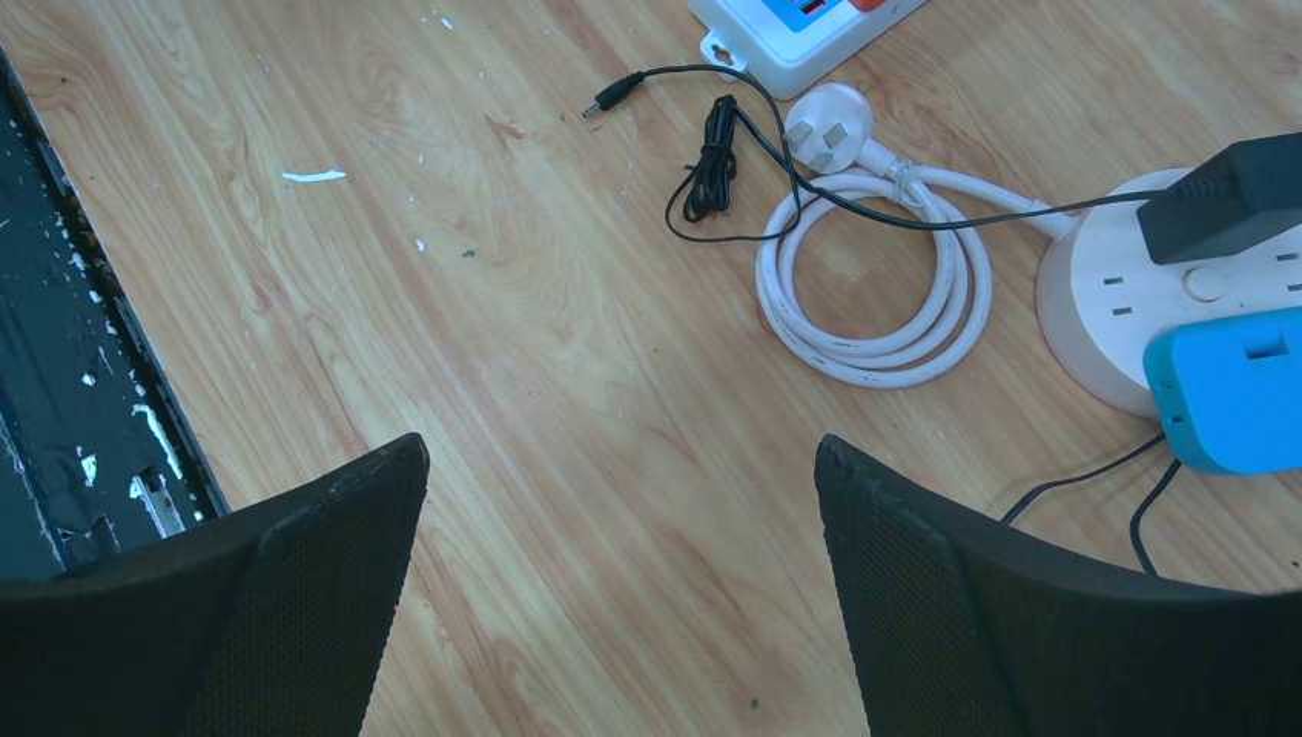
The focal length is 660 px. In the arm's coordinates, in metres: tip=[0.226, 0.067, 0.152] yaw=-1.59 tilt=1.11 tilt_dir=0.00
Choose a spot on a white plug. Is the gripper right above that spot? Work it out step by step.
White plug: pixel (829, 118)
Where the gripper would land: (644, 488)
Gap right in the image ≈ 0.081 m
Gap up in the image ≈ 0.155 m
Image right, in the arm's axes = (cos(yaw), sin(yaw)) = (cos(-1.59), sin(-1.59)) = (-0.019, -1.000)
Image up, in the arm's axes = (-sin(yaw), cos(yaw)) = (1.000, -0.019)
Move = gap right × image right + gap up × image up = 0.081 × (-0.019, -1.000) + 0.155 × (1.000, -0.019) = (0.153, -0.084) m
Target = tip + move = (0.226, 0.067) + (0.153, -0.084) = (0.379, -0.017) m
Distance to move = √(0.153² + (-0.084)²) = 0.175 m
Lined up (within 0.02 m)? 0.175 ≥ 0.02, so no
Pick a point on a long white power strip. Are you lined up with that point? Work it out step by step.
Long white power strip: pixel (779, 39)
Where the gripper would land: (644, 488)
Gap right in the image ≈ 0.061 m
Gap up in the image ≈ 0.196 m
Image right, in the arm's axes = (cos(yaw), sin(yaw)) = (cos(-1.59), sin(-1.59)) = (-0.019, -1.000)
Image up, in the arm's axes = (-sin(yaw), cos(yaw)) = (1.000, -0.019)
Move = gap right × image right + gap up × image up = 0.061 × (-0.019, -1.000) + 0.196 × (1.000, -0.019) = (0.195, -0.065) m
Target = tip + move = (0.226, 0.067) + (0.195, -0.065) = (0.421, 0.002) m
Distance to move = √(0.195² + (-0.065)²) = 0.206 m
Lined up (within 0.02 m)? 0.206 ≥ 0.02, so no
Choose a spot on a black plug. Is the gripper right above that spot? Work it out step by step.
Black plug: pixel (1232, 206)
Where the gripper would land: (644, 488)
Gap right in the image ≈ 0.201 m
Gap up in the image ≈ 0.088 m
Image right, in the arm's axes = (cos(yaw), sin(yaw)) = (cos(-1.59), sin(-1.59)) = (-0.019, -1.000)
Image up, in the arm's axes = (-sin(yaw), cos(yaw)) = (1.000, -0.019)
Move = gap right × image right + gap up × image up = 0.201 × (-0.019, -1.000) + 0.088 × (1.000, -0.019) = (0.084, -0.203) m
Target = tip + move = (0.226, 0.067) + (0.084, -0.203) = (0.310, -0.136) m
Distance to move = √(0.084² + (-0.203)²) = 0.220 m
Lined up (within 0.02 m)? 0.220 ≥ 0.02, so no
